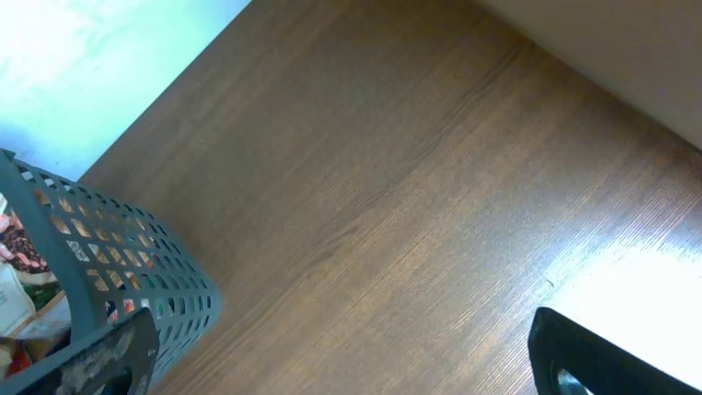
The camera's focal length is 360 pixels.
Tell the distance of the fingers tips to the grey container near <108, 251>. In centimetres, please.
35.6

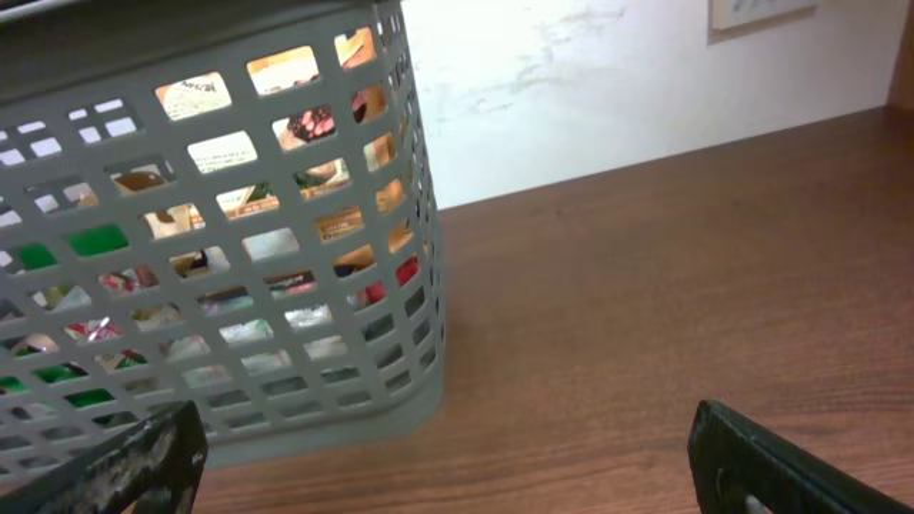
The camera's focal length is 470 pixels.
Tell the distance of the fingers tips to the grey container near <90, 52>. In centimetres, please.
18.6

